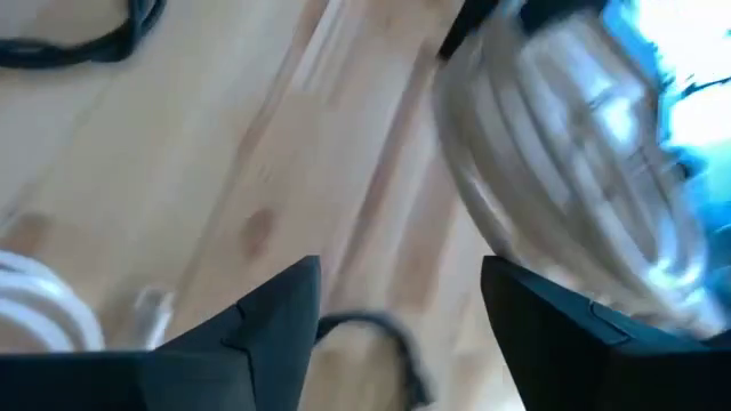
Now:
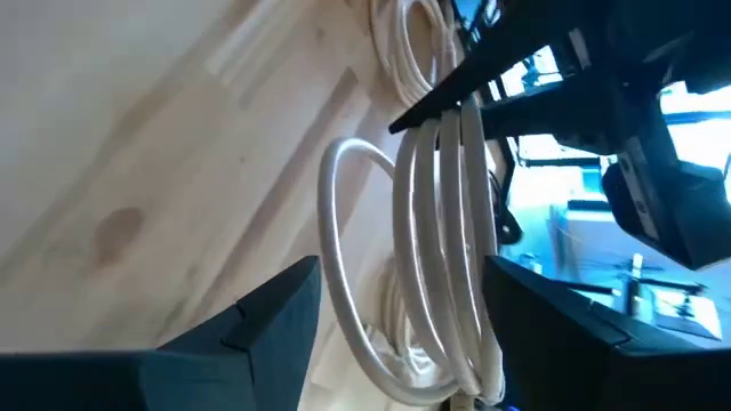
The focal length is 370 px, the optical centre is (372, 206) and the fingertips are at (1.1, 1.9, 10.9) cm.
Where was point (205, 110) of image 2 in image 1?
[301, 116]
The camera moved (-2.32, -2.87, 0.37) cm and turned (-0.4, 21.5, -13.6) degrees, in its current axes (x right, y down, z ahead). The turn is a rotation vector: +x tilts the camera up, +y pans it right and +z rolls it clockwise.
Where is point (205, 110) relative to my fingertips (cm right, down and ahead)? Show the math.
Same point in image 1: (301, 116)
Lens distortion: small
Corrected for the turn = (301, 116) rotated by (0.4, -21.5, 13.6) degrees = (168, 65)
Parallax in y = 65 - 110 = -45 px
Pixels from centre = 65 - 206 = -141 px
Depth = (focal length * move down - pixels from centre * move ahead) / parallax = (370 * (-2.87) - (-141) * 0.37) / (-45) = (-1061.9 - (-52.17)) / (-45) = -1009.73 / (-45) = 22.4 cm
Right of the camera = (x - centre x) * depth / focal length = (205 - 372) * 22.4 / 370 = -10.1 cm
Down from the camera = (y - centre y) * depth / focal length = (110 - 206) * 22.4 / 370 = -5.8 cm
From the fingertips = (right, down, depth) - fingertips = (-10.1, -5.8, 22.4) - (1.1, 1.9, 10.9) = (-11.2, -7.7, 11.5) cm
Is that point where the fingertips would close? no
